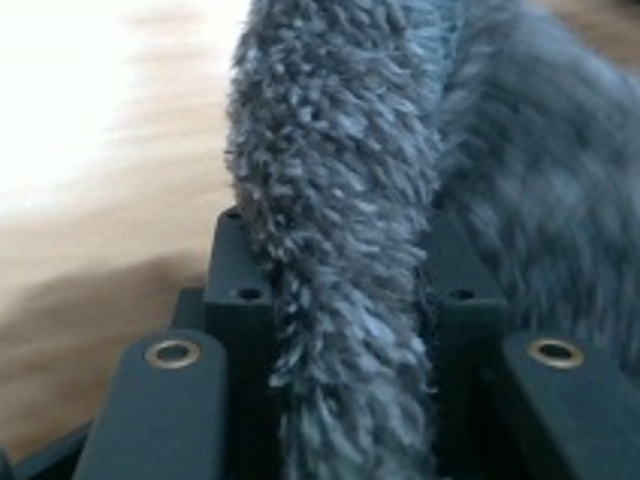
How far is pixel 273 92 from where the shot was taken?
0.303 feet

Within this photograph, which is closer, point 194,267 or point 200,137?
point 194,267

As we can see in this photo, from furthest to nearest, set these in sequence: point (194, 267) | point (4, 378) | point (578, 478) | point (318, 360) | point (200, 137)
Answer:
point (200, 137) → point (194, 267) → point (4, 378) → point (318, 360) → point (578, 478)

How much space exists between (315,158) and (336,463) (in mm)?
39

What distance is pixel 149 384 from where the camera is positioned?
6.9 centimetres

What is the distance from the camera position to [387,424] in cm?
7.7

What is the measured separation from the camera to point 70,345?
0.206 metres

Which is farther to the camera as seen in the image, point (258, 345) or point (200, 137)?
point (200, 137)

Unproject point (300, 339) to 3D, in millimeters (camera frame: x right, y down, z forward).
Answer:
(-3, 13, 82)

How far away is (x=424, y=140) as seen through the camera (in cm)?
9.3

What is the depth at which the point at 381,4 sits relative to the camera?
0.095 meters

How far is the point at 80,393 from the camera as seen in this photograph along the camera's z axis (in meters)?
0.195

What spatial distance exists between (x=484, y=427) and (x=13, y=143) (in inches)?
9.50

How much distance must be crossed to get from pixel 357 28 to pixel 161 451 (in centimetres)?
6.3

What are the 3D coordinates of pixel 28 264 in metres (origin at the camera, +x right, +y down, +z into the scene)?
(-0.102, 0.008, 0.223)

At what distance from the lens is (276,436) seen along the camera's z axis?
83mm

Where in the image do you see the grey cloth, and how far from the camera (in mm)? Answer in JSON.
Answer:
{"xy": [357, 128], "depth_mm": 90}

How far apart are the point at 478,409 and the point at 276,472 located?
27 mm
